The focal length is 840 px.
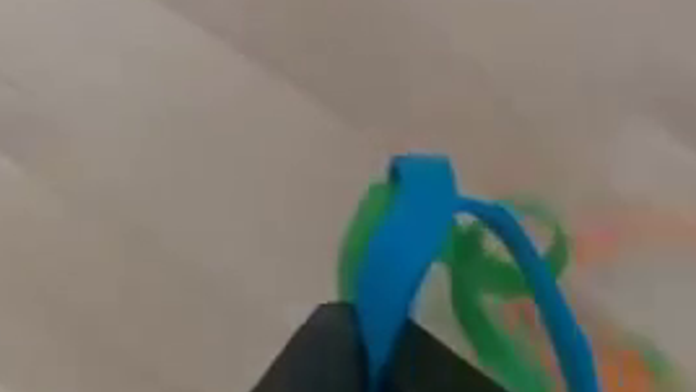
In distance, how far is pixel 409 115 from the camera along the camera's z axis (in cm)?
18.1

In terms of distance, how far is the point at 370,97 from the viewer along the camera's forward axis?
180mm

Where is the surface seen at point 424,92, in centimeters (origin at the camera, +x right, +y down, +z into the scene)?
(1.6, -2.2, 18.0)

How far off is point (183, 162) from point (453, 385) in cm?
11.2

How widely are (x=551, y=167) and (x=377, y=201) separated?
38 mm

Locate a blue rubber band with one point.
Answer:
(554, 325)

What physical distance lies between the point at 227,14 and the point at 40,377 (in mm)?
93

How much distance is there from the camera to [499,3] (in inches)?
6.99

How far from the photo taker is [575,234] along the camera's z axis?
18.7 cm

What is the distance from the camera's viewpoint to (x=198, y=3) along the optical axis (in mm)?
175

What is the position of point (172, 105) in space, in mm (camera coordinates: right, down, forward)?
(-38, -19, 178)

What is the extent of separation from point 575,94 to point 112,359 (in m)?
0.12

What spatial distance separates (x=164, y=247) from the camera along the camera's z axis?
0.18 m

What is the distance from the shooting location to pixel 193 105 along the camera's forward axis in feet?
0.58

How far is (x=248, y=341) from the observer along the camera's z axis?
0.19m
